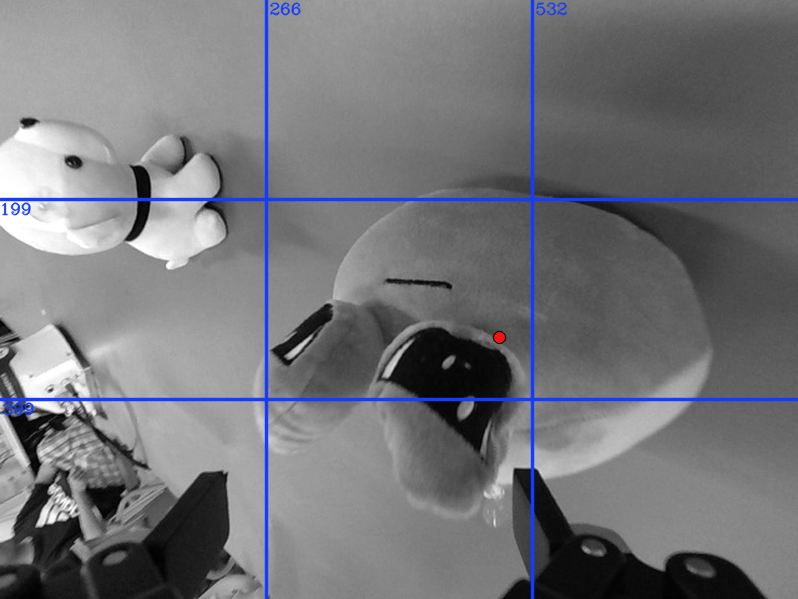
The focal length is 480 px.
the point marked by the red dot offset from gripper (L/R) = 49 mm right
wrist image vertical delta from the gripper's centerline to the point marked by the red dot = 43 mm up
